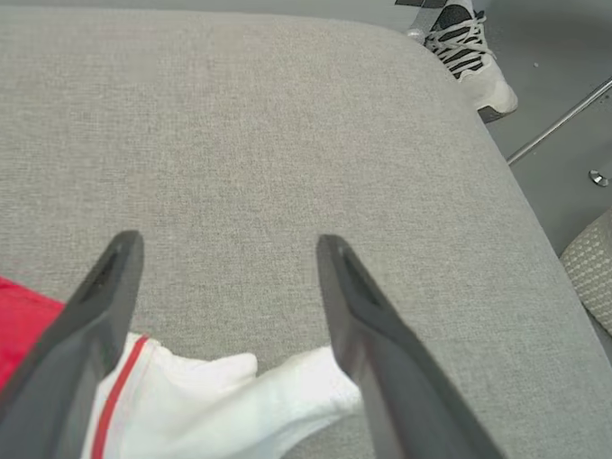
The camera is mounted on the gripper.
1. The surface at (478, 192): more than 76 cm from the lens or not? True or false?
False
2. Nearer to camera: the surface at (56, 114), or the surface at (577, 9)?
surface at (56, 114)
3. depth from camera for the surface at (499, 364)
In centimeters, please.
25.5
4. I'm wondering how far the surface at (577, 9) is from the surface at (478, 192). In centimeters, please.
127.5
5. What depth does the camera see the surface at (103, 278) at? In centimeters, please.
8.6
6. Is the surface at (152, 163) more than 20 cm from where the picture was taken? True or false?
True
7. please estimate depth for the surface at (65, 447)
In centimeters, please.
6.1
